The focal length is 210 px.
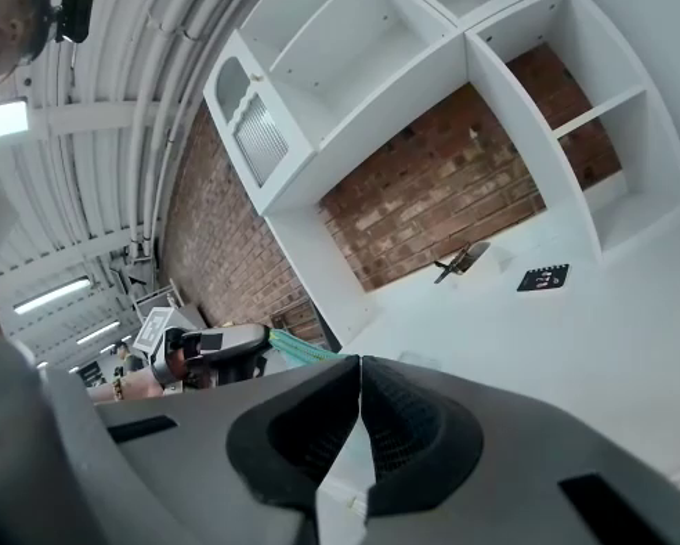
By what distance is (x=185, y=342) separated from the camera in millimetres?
221

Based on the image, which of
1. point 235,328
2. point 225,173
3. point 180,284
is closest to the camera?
point 235,328

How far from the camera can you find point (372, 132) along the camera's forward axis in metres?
0.485

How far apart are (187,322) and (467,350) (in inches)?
17.22

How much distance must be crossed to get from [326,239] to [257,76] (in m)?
0.600

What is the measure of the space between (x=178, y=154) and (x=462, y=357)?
2.434 m

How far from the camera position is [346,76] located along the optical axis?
0.551 meters

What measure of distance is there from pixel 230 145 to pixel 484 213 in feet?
2.916

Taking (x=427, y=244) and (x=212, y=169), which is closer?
(x=427, y=244)

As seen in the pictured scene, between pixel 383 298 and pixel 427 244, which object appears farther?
pixel 383 298

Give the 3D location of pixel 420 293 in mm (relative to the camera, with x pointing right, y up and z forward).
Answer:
(278, -77, 690)

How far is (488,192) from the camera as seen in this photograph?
0.533 metres

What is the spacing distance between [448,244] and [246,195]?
1.112 metres

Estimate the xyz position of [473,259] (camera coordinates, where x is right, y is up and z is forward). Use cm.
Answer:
(35.3, 3.2, 48.9)

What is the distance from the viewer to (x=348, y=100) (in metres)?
0.583

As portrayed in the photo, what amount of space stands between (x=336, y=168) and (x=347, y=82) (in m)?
0.328

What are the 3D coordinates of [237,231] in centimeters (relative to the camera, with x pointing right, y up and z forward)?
(-69.4, 26.5, 133.4)

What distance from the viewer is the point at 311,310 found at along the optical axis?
3.895 ft

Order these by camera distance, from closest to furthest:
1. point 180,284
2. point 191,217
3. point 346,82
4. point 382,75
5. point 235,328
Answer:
point 235,328 → point 382,75 → point 346,82 → point 191,217 → point 180,284

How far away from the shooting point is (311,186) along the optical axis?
643mm

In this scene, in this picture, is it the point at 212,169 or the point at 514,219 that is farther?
the point at 212,169

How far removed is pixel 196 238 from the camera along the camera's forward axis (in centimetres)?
177.2

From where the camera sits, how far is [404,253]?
2.526 feet
